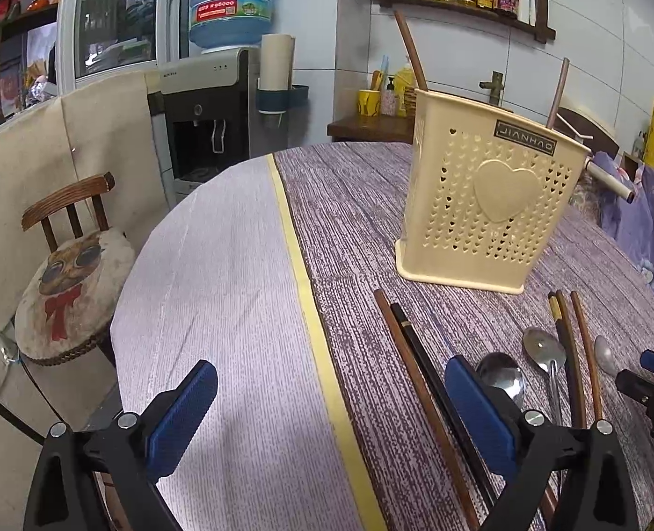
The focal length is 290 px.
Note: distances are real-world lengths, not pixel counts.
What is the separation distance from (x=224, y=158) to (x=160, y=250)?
0.61 meters

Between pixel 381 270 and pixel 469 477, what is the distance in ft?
0.60

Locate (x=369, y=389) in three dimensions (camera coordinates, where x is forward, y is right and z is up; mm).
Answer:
(162, 26, -75)

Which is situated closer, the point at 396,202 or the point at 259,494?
the point at 259,494

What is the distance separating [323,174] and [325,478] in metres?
0.39

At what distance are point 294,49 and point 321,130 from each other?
324 mm

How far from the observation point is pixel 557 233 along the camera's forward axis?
13.48 inches

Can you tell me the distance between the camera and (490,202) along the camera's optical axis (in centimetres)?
18.4

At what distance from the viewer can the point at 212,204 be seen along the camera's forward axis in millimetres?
344

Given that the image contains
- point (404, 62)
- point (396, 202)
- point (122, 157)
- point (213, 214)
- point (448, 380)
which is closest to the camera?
point (448, 380)

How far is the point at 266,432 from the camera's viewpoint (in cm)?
13.7

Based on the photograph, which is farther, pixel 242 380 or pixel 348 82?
pixel 348 82

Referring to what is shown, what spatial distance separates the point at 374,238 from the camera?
29.2 centimetres

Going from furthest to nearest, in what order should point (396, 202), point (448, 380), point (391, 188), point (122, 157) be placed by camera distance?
point (122, 157), point (391, 188), point (396, 202), point (448, 380)

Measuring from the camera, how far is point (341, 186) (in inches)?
15.42

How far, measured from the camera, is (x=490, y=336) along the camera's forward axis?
193mm

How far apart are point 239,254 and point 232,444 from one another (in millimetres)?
173

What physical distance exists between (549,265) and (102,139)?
1.01 metres

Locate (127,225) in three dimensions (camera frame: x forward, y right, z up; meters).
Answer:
(0.740, -0.627, 0.133)

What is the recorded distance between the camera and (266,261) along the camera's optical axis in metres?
0.26

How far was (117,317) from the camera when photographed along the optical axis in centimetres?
19.3

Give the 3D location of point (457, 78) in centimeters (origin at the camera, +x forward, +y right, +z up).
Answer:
(91.2, 53.4, 78.3)

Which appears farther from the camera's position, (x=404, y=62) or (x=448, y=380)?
(x=404, y=62)
